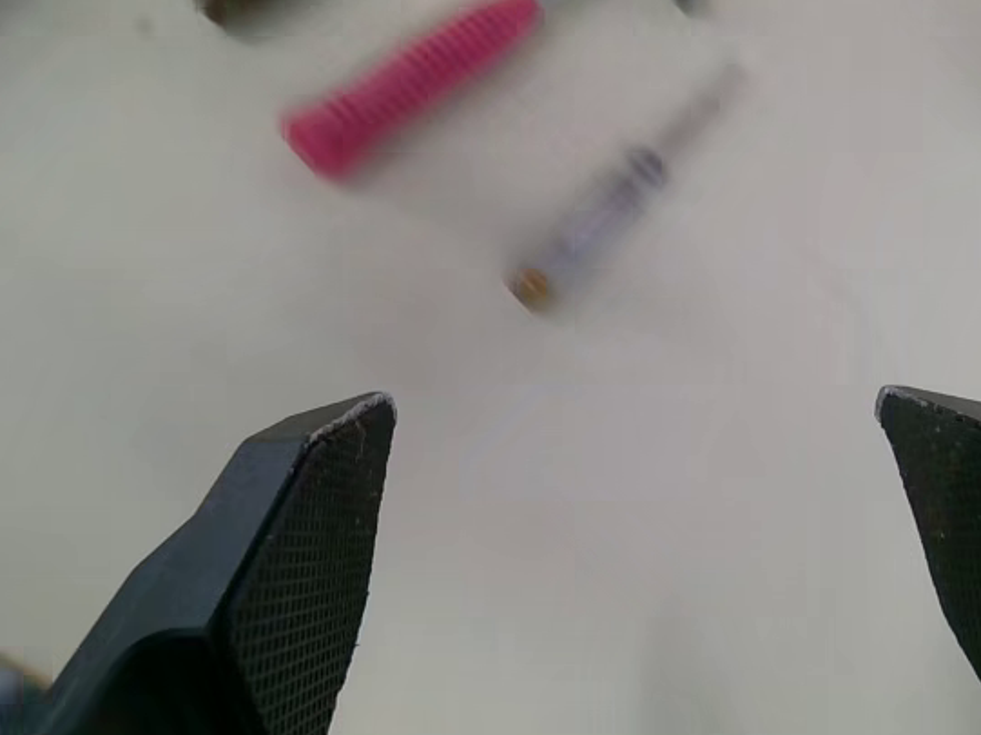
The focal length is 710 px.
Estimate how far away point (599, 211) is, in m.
0.231
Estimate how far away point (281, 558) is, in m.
0.064
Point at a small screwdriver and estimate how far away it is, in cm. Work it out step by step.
Location: (613, 205)
Edges: (615, 171), (648, 202)
Size in pixels = √((648 - 615)² + (202 - 171)²) = 45 px
Actual size ≈ 1.6 cm
Depth = focal length · actual size / size in pixels = 710 · 1.6 / 45 = 25.2 cm
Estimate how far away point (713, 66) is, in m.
0.264
